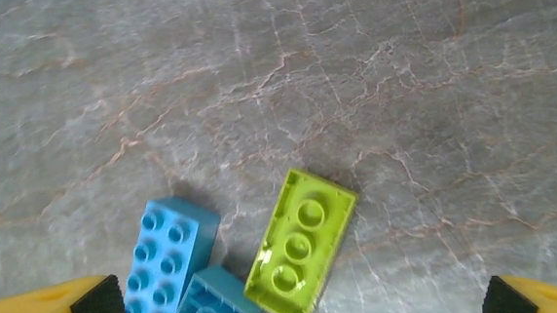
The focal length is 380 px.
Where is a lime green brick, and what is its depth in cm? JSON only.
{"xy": [313, 209], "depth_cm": 16.8}
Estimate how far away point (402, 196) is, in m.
0.164
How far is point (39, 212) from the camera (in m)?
0.240
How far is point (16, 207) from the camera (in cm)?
24.8
